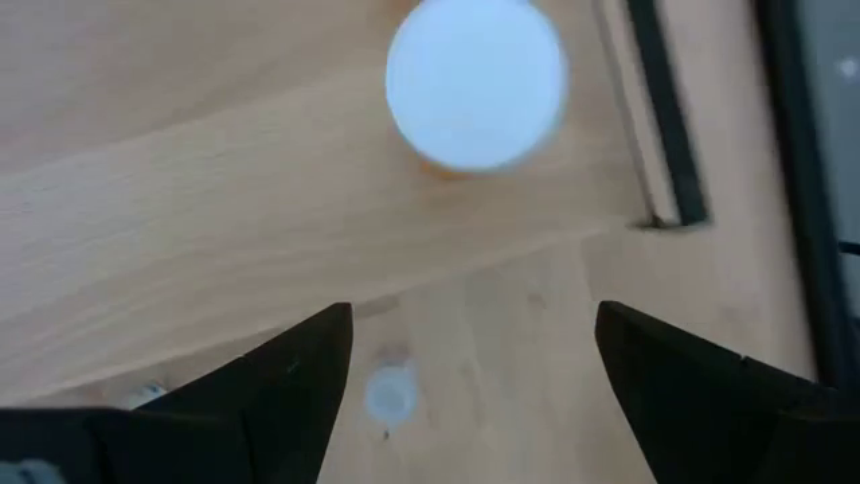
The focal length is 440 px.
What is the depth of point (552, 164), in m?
0.173
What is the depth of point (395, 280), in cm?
17.5
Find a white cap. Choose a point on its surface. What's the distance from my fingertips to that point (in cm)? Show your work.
Where the fingertips would meet: at (472, 317), depth ≈ 10.9 cm
White cap: at (476, 75), depth ≈ 10.6 cm
Ahead = object depth − fingertip depth = 10.6 − 10.9 = -0.3 cm
Right of the fingertips ≈ 0.1 cm
Down from the fingertips ≈ -5.9 cm
Straight-line distance = √(ahead² + right² + down²) = √((-0.3)² + 0.1² + (-5.9)²) = 5.9 cm
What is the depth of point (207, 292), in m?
0.174
